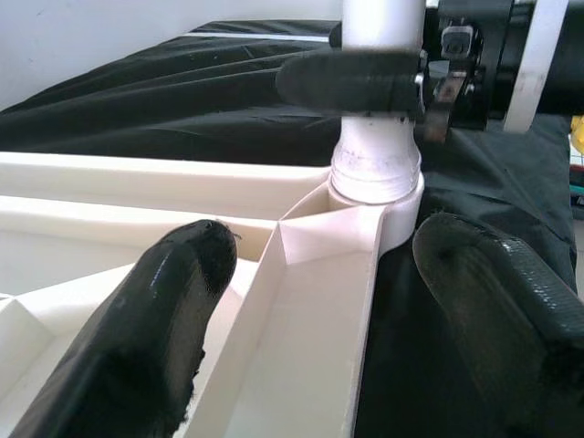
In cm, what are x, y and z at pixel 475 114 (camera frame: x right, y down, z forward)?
(7.3, -4.2, 14.9)

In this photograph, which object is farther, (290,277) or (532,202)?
(532,202)

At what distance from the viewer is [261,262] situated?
18.2cm

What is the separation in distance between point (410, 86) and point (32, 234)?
10.48 inches

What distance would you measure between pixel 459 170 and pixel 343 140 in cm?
15.1

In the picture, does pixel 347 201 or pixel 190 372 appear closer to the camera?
pixel 190 372

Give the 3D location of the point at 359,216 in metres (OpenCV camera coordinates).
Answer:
(0.035, -0.001, 0.201)

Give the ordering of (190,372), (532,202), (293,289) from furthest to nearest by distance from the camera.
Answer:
(532,202), (293,289), (190,372)

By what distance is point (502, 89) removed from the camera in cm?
14.2

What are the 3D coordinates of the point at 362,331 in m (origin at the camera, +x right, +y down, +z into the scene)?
(0.029, 0.048, 0.156)

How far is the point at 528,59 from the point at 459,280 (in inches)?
4.10

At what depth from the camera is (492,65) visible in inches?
5.44

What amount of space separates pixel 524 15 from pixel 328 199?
0.430 ft

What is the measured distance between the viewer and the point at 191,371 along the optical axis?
7.1 centimetres

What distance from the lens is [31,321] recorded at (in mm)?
195

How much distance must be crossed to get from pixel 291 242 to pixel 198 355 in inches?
5.25

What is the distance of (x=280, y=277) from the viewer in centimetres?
19.9

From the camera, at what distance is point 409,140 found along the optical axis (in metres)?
0.204

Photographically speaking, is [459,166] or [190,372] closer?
[190,372]

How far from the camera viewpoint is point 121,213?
0.765 ft

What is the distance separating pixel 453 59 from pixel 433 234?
0.088 meters

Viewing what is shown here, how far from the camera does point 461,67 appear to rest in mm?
142

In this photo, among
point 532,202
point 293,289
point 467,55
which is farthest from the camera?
point 532,202
